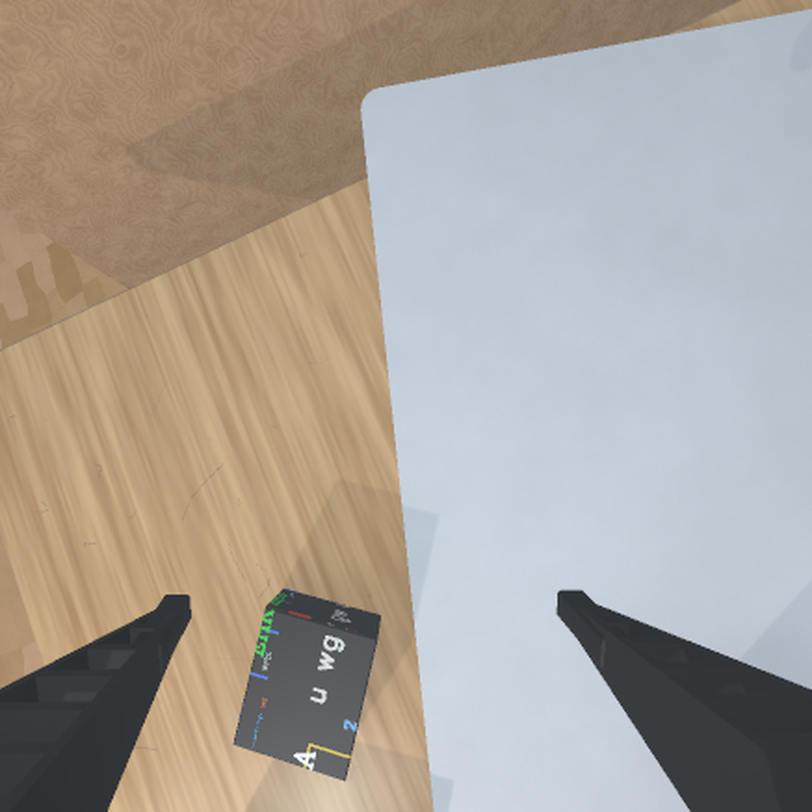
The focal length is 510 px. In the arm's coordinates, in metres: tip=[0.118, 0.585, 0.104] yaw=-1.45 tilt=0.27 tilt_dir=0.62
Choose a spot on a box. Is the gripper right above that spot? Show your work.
Box: pixel (309, 682)
Spot straight below the gripper: (387, 538)
Error right in the image ≈ -0.033 m
Error up in the image ≈ -0.057 m
Image right, in the arm's axes = (cos(yaw), sin(yaw)) = (cos(-1.45), sin(-1.45)) = (0.121, -0.993)
Image up, in the arm's axes = (-sin(yaw), cos(yaw)) = (0.993, 0.121)
Move = error right · image right + error up · image up = -0.033 · (0.121, -0.993) + (-0.057) · (0.993, 0.121) = (-0.061, 0.026) m
Target = tip + move = (0.118, 0.585) + (-0.061, 0.026) = (0.057, 0.611) m
Distance to move = √((-0.061)² + 0.026²) = 0.066 m
Lined up (within 0.02 m)? 0.066 ≥ 0.02, so no
